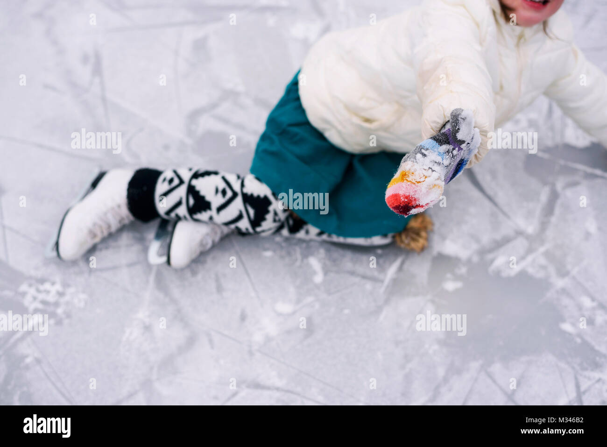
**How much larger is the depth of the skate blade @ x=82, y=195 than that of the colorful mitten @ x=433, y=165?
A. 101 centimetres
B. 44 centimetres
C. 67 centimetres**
B

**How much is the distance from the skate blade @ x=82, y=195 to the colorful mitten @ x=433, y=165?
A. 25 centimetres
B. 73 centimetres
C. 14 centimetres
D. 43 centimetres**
B

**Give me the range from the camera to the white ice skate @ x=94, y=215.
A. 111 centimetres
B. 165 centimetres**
A

